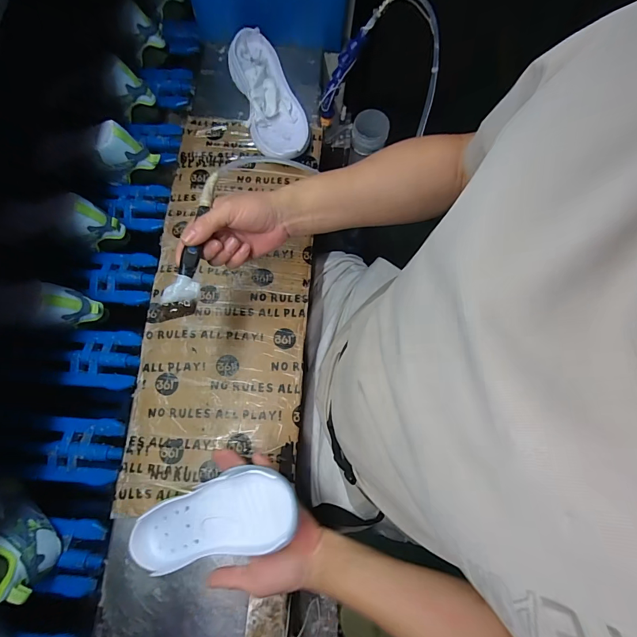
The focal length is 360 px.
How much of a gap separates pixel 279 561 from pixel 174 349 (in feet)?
1.031

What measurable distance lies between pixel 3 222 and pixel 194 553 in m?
0.563

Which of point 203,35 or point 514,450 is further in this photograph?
point 203,35

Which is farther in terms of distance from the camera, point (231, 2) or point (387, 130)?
point (231, 2)

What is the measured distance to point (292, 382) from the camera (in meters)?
0.527

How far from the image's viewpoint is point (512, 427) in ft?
0.590

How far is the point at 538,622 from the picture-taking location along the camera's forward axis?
0.175 meters

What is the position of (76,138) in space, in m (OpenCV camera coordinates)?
(-0.428, -0.318, 0.614)

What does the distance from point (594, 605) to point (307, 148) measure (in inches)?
25.83

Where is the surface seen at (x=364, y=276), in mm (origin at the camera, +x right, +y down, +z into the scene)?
(77, -71, 618)

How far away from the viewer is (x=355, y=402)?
356 mm

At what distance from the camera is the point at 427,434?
24.0cm

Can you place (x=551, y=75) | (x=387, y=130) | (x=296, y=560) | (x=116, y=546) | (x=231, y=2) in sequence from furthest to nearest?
(x=231, y=2)
(x=387, y=130)
(x=116, y=546)
(x=296, y=560)
(x=551, y=75)

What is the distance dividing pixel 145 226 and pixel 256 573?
1.852ft

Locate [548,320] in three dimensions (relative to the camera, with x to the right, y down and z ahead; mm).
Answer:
(113, 1, 185)

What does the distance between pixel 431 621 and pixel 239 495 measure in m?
0.232

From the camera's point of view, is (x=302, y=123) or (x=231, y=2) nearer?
(x=302, y=123)

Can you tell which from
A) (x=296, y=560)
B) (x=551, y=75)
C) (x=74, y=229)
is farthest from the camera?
(x=74, y=229)

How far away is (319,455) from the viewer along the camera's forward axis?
1.841ft

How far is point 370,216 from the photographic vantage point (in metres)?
0.441

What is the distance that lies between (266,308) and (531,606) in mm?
450

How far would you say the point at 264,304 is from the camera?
559 millimetres

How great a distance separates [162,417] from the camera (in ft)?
1.644
